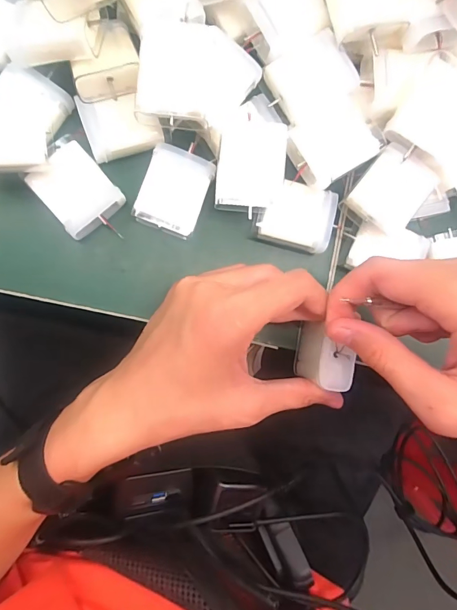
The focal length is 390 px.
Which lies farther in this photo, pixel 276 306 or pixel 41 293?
pixel 41 293

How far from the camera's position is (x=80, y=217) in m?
0.237

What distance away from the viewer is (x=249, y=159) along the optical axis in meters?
0.237

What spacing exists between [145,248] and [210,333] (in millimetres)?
93

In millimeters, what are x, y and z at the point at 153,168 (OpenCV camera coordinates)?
(-48, -86, 244)

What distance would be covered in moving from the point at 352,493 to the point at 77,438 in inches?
13.38

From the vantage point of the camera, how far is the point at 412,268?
0.590 feet

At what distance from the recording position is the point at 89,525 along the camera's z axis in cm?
34.9

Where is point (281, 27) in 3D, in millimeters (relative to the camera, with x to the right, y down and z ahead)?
(33, -171, 239)

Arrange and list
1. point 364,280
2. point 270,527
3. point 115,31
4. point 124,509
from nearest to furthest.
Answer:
point 364,280, point 115,31, point 124,509, point 270,527

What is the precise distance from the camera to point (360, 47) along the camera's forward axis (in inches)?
10.15

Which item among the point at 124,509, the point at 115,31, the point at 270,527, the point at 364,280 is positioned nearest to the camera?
the point at 364,280

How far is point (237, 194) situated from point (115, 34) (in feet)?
0.396

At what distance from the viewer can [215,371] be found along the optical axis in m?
0.203

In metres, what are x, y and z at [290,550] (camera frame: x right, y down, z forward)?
(0.057, 0.228, 0.367)

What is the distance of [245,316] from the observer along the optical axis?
0.640 ft

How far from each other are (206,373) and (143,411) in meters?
0.044

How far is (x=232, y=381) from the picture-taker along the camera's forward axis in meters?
0.213

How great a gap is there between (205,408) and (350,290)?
9.9 centimetres

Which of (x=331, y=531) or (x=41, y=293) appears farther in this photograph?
(x=331, y=531)

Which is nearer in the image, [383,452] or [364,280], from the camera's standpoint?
[364,280]

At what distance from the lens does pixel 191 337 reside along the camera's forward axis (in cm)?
20.0

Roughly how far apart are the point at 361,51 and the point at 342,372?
0.210m
